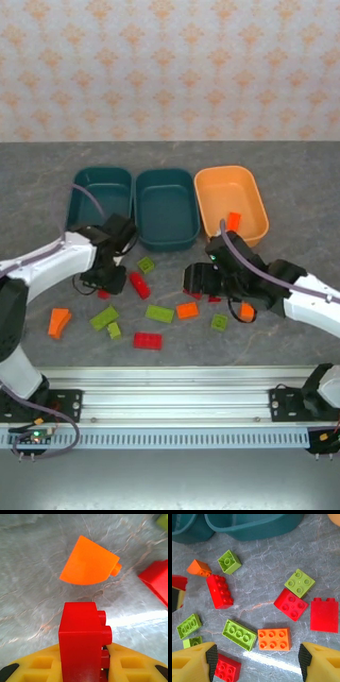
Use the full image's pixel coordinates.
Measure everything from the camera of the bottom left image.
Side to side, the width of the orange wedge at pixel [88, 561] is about 29 millimeters.
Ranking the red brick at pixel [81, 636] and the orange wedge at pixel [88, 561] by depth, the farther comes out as the orange wedge.
